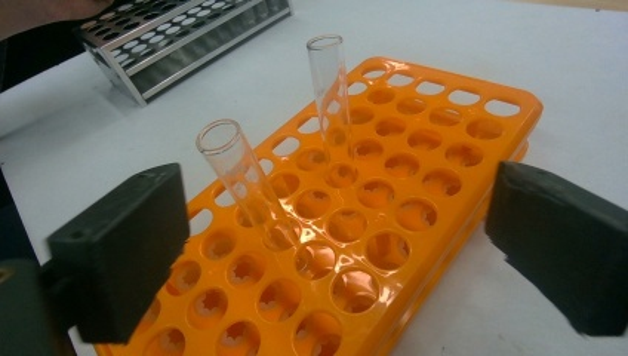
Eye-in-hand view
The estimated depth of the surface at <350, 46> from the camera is 14 inches.
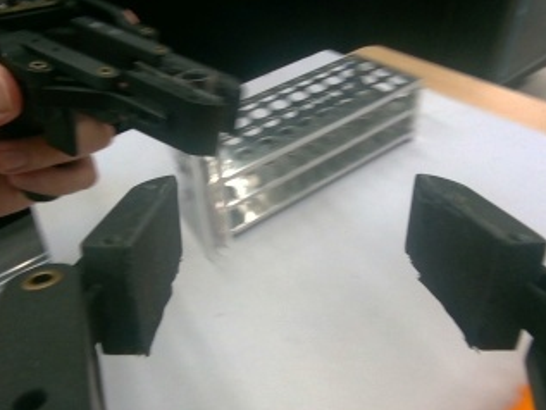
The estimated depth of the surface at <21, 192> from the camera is 8 inches.
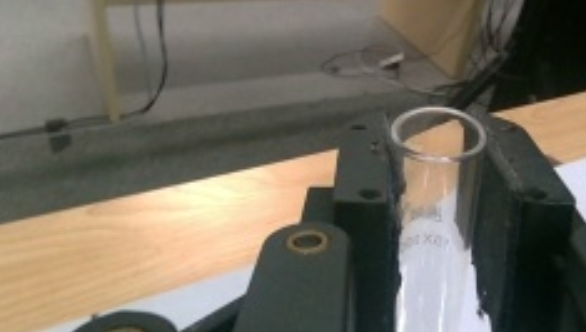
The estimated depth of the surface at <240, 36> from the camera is 81 inches.
